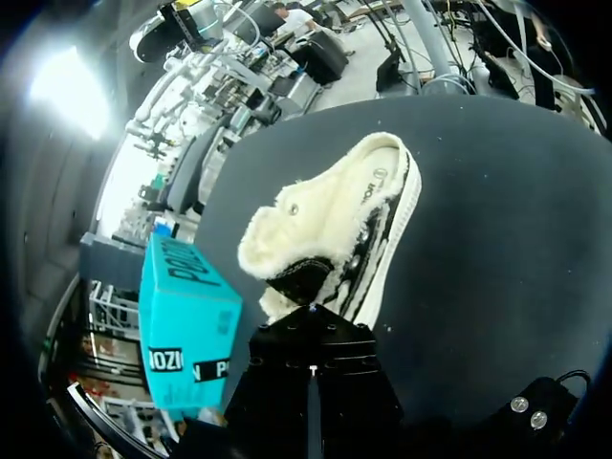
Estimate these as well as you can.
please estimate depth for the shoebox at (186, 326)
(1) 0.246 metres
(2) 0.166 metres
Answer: 1
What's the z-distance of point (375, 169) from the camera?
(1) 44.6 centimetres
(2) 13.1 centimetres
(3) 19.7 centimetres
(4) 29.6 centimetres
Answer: 3
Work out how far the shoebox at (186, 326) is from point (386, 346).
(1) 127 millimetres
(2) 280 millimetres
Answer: 2
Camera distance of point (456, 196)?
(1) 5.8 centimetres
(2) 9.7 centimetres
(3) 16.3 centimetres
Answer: 3
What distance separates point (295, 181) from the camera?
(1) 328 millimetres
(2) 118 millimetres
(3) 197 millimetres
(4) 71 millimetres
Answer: 1
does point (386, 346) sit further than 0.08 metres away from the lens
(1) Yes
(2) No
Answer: 1
